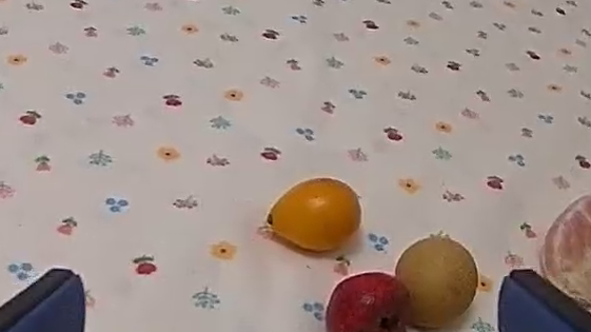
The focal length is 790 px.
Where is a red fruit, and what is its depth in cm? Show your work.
Position in the image: (367, 311)
Endpoints: (324, 317), (406, 317)
Size in pixels = 406 − 324 = 82 px
True size ≈ 2.3 cm
Distance = focal length × true size / size in pixels = 790 × 2.3 / 82 = 22.2 cm
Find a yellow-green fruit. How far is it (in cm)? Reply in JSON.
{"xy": [437, 268], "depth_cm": 22.6}
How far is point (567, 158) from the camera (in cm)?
32.4
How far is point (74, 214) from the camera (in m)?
0.24
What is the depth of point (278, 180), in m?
0.27
